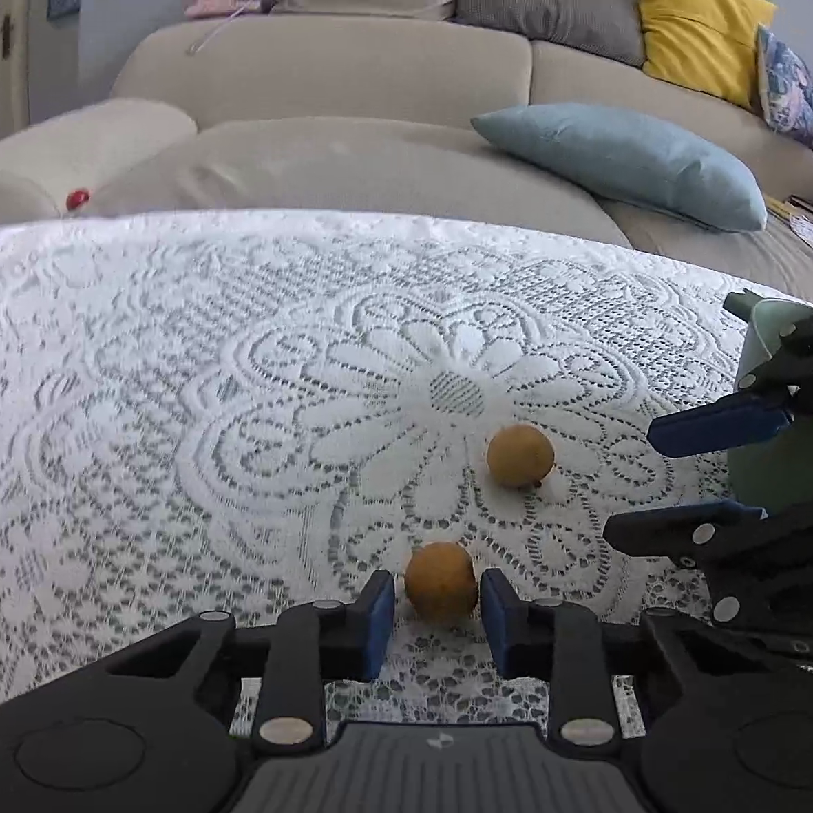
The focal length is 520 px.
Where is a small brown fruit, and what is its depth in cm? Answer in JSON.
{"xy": [441, 588], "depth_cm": 15.4}
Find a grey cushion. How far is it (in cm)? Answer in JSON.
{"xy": [579, 32], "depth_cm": 88.1}
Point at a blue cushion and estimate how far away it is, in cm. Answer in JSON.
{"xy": [621, 153], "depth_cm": 58.9}
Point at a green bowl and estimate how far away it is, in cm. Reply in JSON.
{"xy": [778, 473], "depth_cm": 17.1}
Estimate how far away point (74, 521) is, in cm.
16.7
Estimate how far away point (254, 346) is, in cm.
26.2
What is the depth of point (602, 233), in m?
0.55
